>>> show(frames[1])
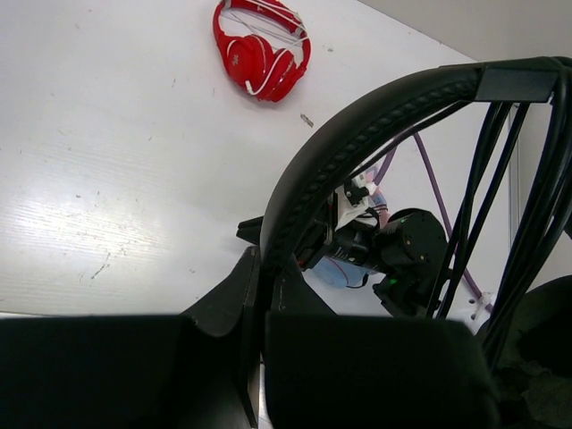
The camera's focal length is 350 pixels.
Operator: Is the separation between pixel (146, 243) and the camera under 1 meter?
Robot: yes
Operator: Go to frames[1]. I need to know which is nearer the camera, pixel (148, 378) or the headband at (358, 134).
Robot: Pixel (148, 378).
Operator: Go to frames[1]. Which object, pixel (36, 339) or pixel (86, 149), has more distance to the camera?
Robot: Pixel (86, 149) is further.
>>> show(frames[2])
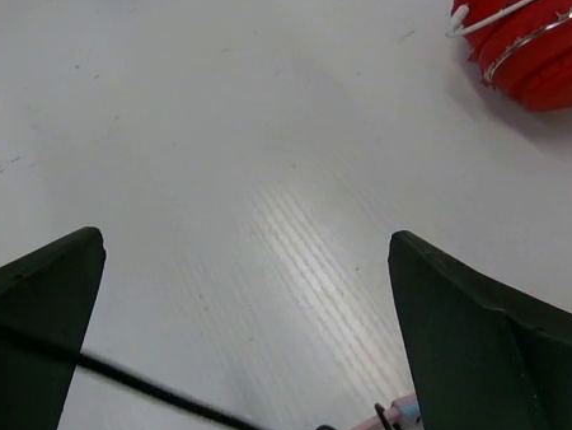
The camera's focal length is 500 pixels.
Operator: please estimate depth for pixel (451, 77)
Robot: It's about 0.321 meters away.
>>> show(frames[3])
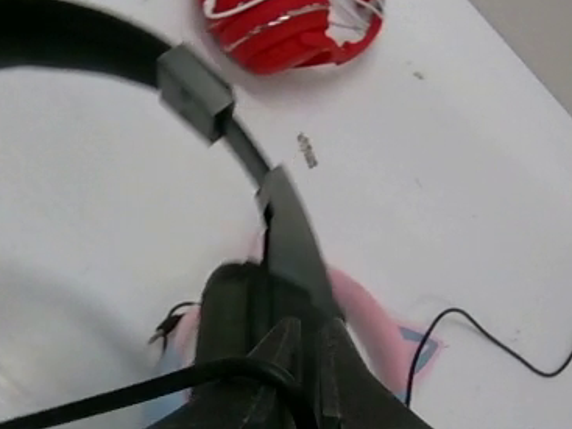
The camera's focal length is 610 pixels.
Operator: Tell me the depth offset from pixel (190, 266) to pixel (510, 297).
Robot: Pixel (510, 297) sits 0.121 meters further back.
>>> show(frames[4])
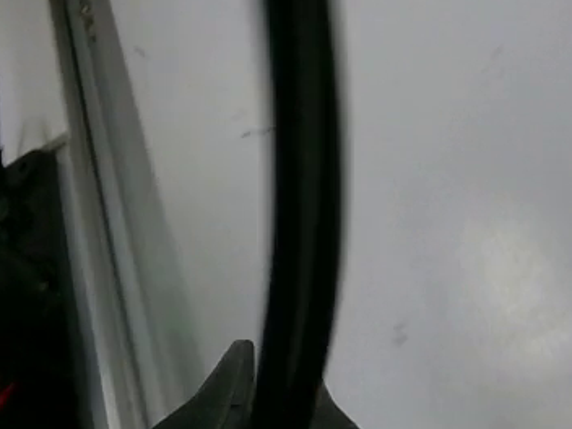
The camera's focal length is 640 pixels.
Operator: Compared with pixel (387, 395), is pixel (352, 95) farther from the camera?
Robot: yes
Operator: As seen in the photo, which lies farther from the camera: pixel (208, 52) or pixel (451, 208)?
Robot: The farther one is pixel (208, 52).
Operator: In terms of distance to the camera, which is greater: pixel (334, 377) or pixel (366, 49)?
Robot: I'd go with pixel (366, 49).
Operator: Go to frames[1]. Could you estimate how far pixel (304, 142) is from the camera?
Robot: The camera is 0.639 meters from pixel (304, 142).
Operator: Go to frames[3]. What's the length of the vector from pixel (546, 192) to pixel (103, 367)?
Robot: About 0.478 meters apart.
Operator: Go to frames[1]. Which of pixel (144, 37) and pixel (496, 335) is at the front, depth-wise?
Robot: Pixel (496, 335) sits closer.
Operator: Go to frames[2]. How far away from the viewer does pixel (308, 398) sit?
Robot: It's 0.263 meters away.
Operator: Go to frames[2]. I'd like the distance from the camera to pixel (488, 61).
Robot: Pixel (488, 61) sits about 0.271 meters away.
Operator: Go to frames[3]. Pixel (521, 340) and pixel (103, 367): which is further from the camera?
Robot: Pixel (521, 340) is more distant.
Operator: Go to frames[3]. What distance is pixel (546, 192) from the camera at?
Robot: About 0.636 meters.
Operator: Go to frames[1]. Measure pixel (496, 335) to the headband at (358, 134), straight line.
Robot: Somewhere around 0.098 meters.
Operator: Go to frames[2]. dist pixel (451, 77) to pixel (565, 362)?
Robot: Roughly 0.287 meters in a straight line.
